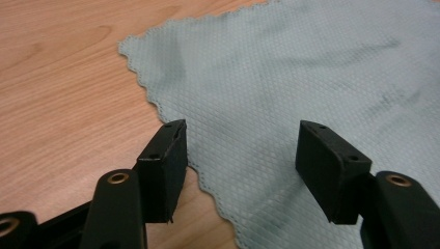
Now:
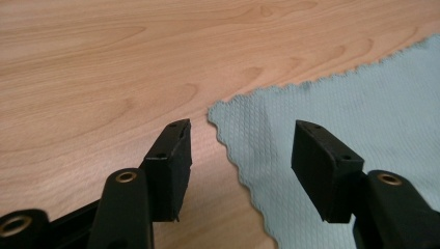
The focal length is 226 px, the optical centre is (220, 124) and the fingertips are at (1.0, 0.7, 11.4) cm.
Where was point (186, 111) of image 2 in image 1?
[97, 48]
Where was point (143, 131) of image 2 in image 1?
[51, 69]
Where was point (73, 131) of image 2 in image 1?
out of view
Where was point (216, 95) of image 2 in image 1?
[130, 33]
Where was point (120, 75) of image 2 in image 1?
[30, 24]
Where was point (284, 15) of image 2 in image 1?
out of view
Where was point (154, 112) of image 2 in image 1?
[63, 52]
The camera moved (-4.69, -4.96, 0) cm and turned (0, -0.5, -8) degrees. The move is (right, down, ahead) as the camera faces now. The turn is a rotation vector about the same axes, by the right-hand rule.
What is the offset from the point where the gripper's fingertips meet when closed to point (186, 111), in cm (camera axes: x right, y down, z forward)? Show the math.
Match in image 1: (97, 48)
Lens distortion: small
With the camera's turn undone = (97, 48) rotated by (0, 0.5, 8) degrees = (111, 32)
Parallax in y = 32 - 111 = -79 px
Pixels from centre = 32 - 124 = -92 px
Depth = (focal length * move down - pixels from centre * move ahead) / parallax = (226 * (-4.96) - (-92) * 0) / (-79) = (-1120.96 - 0) / (-79) = -1120.96 / (-79) = 14.2 cm
Right of the camera = (x - centre x) * depth / focal length = (186 - 220) * 14.2 / 226 = -2.1 cm
Down from the camera = (y - centre y) * depth / focal length = (111 - 124) * 14.2 / 226 = -0.8 cm
Offset = (right, down, depth) - fingertips = (-2.1, -0.8, 14.2) - (1.0, 0.7, 11.4) = (-3.1, -1.5, 2.8) cm
If I closed now, would that point be between the fingertips? no
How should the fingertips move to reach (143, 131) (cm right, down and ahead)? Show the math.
Match in image 1: (51, 69)
Lens distortion: small
With the camera's turn undone = (51, 69) rotated by (0, 0.5, 8) degrees = (63, 47)
Parallax in y = 47 - 131 = -84 px
Pixels from centre = 47 - 124 = -77 px
Depth = (focal length * move down - pixels from centre * move ahead) / parallax = (226 * (-4.96) - (-77) * 0) / (-84) = (-1120.96 - 0) / (-84) = -1120.96 / (-84) = 13.3 cm
Right of the camera = (x - centre x) * depth / focal length = (143 - 220) * 13.3 / 226 = -4.5 cm
Down from the camera = (y - centre y) * depth / focal length = (131 - 124) * 13.3 / 226 = 0.4 cm
Offset = (right, down, depth) - fingertips = (-4.5, 0.4, 13.3) - (1.0, 0.7, 11.4) = (-5.5, -0.3, 1.9) cm
If I closed now, would that point be between the fingertips? no
